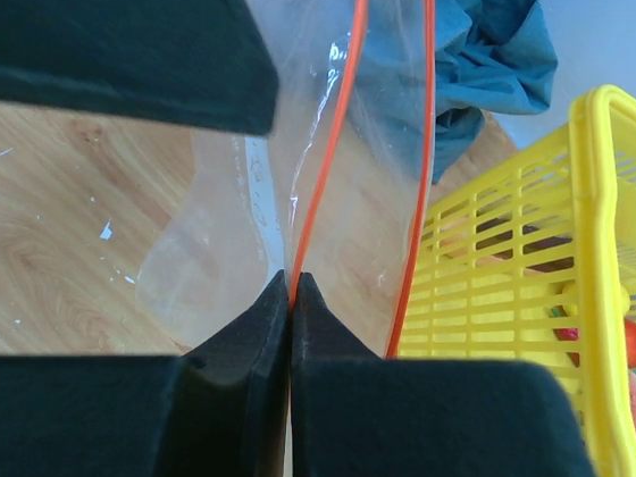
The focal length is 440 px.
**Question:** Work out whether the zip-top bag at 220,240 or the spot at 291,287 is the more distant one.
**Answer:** the zip-top bag at 220,240

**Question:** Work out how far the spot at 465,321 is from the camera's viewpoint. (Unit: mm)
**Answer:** ~380 mm

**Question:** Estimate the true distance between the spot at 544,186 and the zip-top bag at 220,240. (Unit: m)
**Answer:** ~0.262 m

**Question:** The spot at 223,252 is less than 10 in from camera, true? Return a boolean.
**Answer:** false

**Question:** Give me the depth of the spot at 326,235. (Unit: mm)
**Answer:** ~444 mm

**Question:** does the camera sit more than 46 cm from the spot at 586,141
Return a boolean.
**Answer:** false

